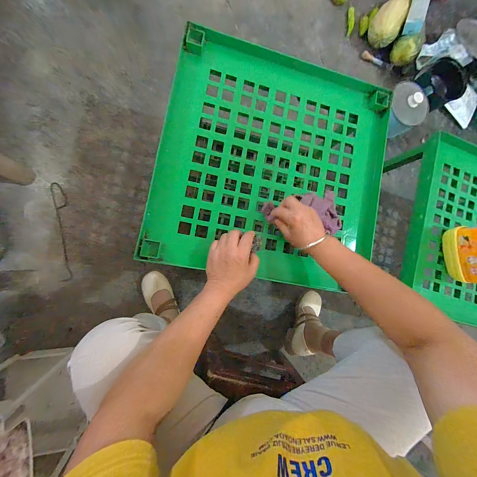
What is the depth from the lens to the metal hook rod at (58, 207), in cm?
72.9
